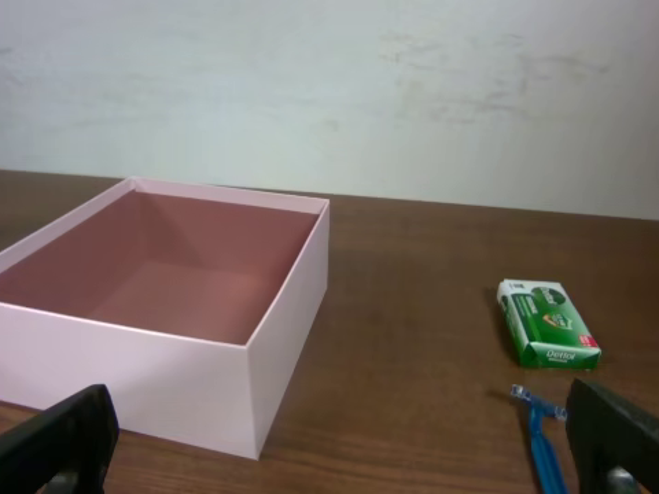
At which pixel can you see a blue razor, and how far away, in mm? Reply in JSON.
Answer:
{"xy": [540, 442], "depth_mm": 281}

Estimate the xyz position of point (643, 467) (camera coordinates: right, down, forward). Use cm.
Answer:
(4.7, 3.3, 6.6)

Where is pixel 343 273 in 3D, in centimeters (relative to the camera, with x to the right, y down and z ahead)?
(1.5, 2.7, 45.8)

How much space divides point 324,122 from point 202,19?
0.195 metres

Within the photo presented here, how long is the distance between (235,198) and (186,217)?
57 mm

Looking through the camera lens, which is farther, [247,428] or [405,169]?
[405,169]

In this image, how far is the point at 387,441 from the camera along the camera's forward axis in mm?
286

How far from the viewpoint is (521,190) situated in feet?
1.964

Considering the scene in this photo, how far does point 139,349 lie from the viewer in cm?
25.1

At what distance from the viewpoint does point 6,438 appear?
2.79 inches

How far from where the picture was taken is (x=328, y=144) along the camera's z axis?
603 mm

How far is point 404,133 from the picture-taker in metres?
0.582

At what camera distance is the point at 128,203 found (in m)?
0.414

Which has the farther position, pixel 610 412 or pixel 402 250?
pixel 402 250

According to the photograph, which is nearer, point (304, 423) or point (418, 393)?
point (304, 423)

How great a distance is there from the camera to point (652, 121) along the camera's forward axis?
0.532 metres

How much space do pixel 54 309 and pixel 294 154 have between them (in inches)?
14.33

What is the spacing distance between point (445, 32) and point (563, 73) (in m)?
0.148
